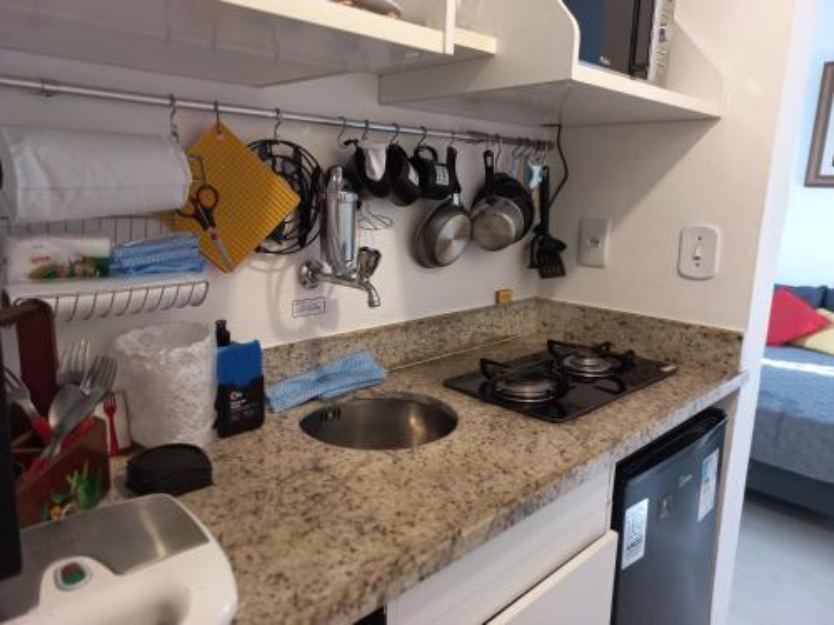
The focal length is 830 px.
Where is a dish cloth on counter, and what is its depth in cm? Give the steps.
Location: (327, 380)
Opposite edges: (269, 399), (384, 367)
Apparent span = √((384 − 269)² + (399 − 367)²) = 119 px
Real span ≈ 24.7 cm
Distance = focal length × real span ÷ apparent span = 830 × 24.7 ÷ 119 = 172.3 cm
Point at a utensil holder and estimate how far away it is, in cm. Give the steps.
Location: (64, 475)
Opposite edges: (17, 515), (105, 439)
Apparent span = √((105 − 17)² + (515 − 439)²) = 116 px
Real span ≈ 16.9 cm
Distance = focal length × real span ÷ apparent span = 830 × 16.9 ÷ 116 = 120.9 cm
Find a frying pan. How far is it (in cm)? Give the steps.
Location: (501, 209)
Opposite edges: (491, 150), (501, 249)
Apparent span = √((501 − 491)² + (249 − 150)²) = 100 px
Real span ≈ 24.2 cm
Distance = focal length × real span ÷ apparent span = 830 × 24.2 ÷ 100 = 200.9 cm
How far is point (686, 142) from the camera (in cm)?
196.6
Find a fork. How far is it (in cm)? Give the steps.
Location: (85, 404)
Opposite edges: (45, 457), (112, 359)
Apparent span = √((112 − 45)² + (457 − 359)²) = 119 px
Real span ≈ 18.3 cm
Distance = focal length × real span ÷ apparent span = 830 × 18.3 ÷ 119 = 127.6 cm
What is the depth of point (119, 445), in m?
1.393
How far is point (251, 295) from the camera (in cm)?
164.4
